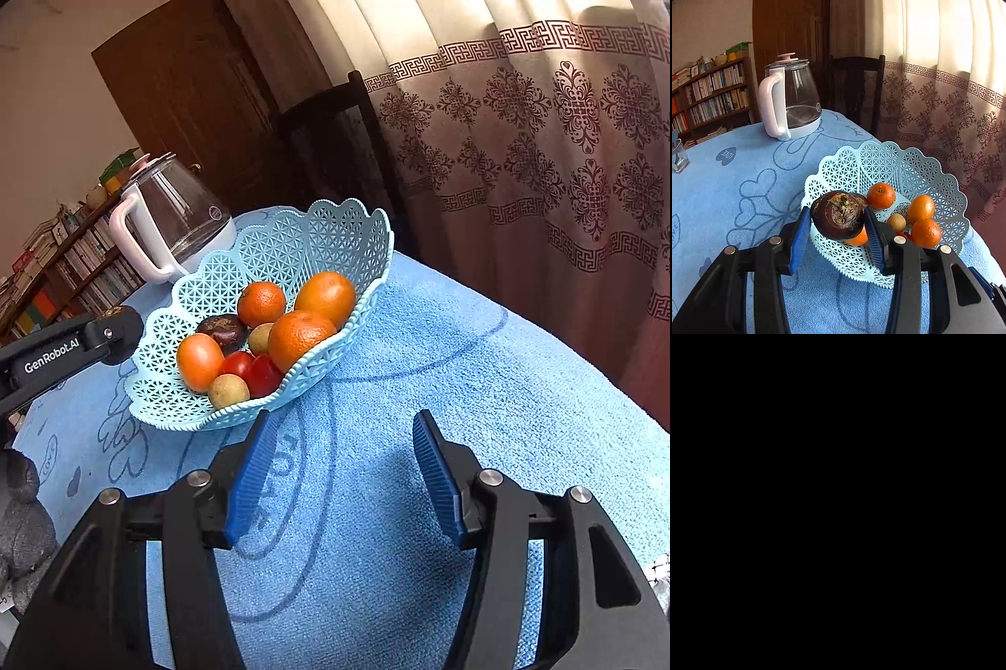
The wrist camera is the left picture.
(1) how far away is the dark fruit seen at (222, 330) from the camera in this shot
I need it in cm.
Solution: Approximately 23.4 centimeters.
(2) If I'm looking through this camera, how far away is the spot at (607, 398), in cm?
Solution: Approximately 10.2 centimeters.
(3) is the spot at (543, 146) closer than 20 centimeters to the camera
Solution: No.
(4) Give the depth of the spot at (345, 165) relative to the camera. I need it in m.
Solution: Approximately 1.022 meters.
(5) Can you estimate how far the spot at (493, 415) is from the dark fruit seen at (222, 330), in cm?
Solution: Approximately 19.5 centimeters.
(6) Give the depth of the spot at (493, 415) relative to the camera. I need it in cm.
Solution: Approximately 12.2 centimeters.
